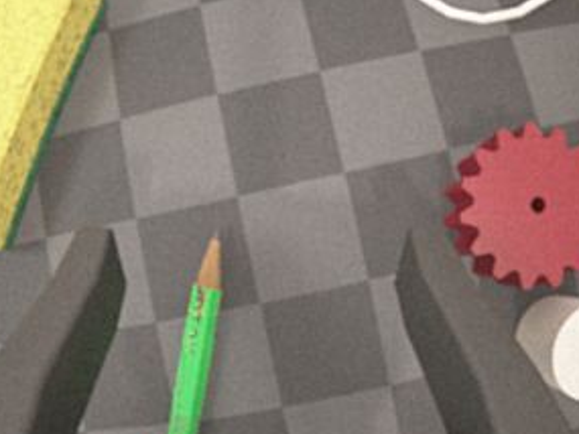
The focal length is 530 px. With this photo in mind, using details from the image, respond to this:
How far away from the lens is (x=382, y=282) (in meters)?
0.176

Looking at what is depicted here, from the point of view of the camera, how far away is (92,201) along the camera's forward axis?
0.183 m

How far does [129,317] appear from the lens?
0.179 metres

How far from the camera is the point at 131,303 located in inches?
7.08

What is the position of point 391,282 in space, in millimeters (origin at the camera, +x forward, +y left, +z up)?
(176, -34, -22)

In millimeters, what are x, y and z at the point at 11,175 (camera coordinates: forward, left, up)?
(167, 97, 14)

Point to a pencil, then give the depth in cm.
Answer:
(194, 372), 16.8 cm

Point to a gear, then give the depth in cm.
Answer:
[510, 213], 15.2 cm

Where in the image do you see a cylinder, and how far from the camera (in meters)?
(577, 345), 0.139 meters

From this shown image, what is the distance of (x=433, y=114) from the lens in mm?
179

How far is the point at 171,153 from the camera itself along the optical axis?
0.183m

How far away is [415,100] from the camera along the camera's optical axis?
0.588 ft

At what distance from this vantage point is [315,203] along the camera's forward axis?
7.04 inches
